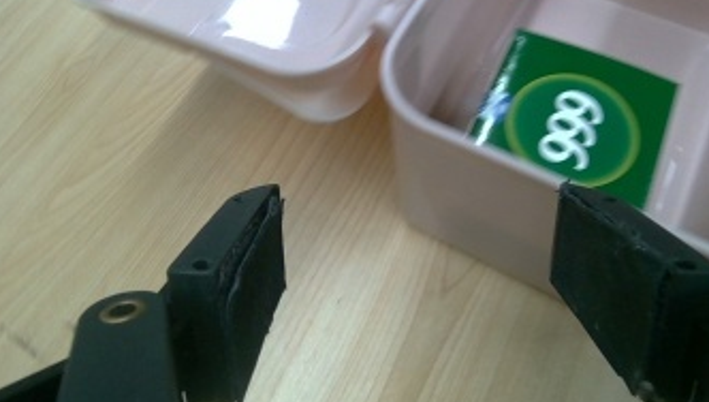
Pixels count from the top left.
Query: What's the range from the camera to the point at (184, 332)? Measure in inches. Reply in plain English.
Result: The point at (184, 332) has a depth from the camera of 2.8in.
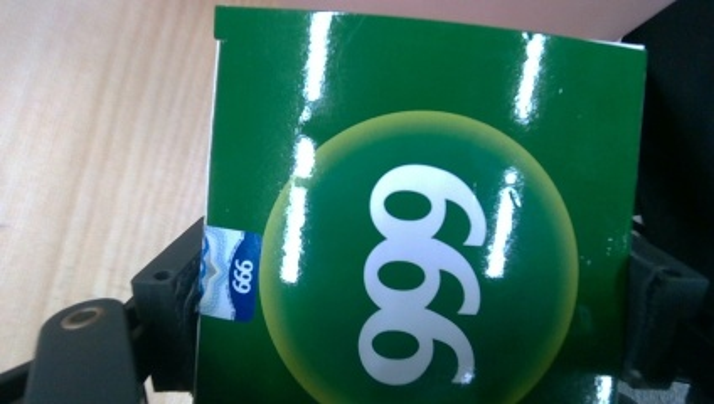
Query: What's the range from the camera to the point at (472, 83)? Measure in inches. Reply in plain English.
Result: The point at (472, 83) has a depth from the camera of 2.7in.
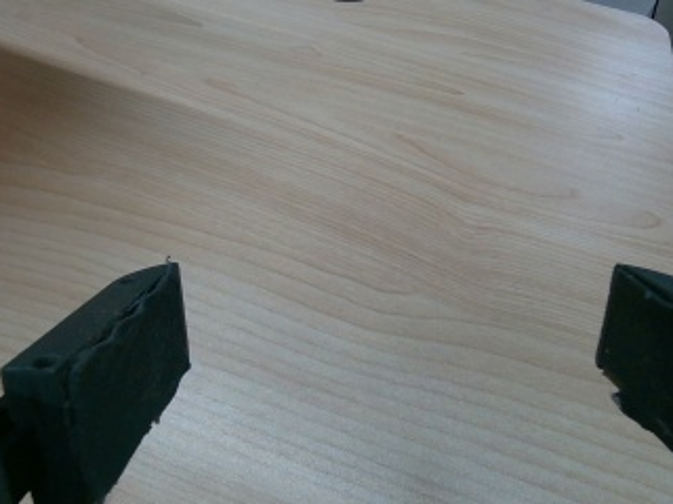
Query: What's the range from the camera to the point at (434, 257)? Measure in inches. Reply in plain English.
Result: The point at (434, 257) has a depth from the camera of 7.8in.
